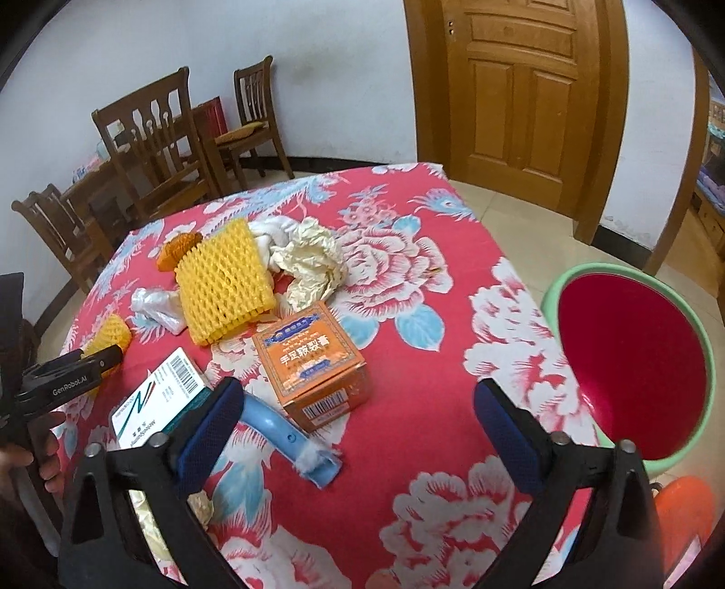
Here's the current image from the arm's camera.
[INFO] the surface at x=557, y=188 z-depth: 1111 mm
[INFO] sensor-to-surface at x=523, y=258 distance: 1004 mm
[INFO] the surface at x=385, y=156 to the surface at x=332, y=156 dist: 390 mm
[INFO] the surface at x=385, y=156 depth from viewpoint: 1443 mm
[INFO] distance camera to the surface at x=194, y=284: 191 mm
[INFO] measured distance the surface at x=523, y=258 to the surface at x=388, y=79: 1077 mm
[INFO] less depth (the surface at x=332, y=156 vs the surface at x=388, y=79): the surface at x=388, y=79
